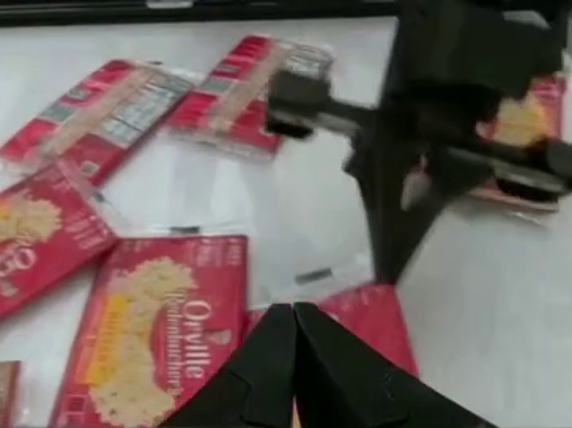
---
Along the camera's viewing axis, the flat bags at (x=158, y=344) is 29.9 cm out.
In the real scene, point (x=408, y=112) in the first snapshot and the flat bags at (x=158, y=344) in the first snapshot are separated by 19.3 cm, point to point.
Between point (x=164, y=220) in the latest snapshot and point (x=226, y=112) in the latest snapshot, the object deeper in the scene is point (x=226, y=112) in the latest snapshot.
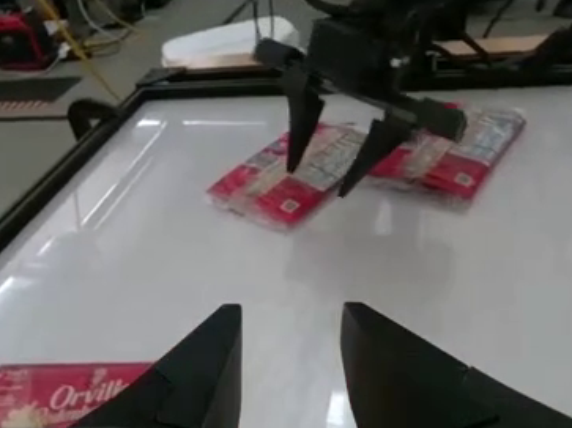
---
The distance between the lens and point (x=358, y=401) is 9.4 cm.
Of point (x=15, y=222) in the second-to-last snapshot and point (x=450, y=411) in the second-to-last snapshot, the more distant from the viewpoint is point (x=15, y=222) in the second-to-last snapshot.
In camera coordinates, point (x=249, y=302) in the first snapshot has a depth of 33.6 cm.
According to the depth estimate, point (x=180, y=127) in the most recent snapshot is 65.4 cm from the camera.
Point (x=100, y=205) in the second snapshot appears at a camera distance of 52.4 cm.
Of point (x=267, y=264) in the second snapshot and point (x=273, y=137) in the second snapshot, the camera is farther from point (x=273, y=137) in the second snapshot.
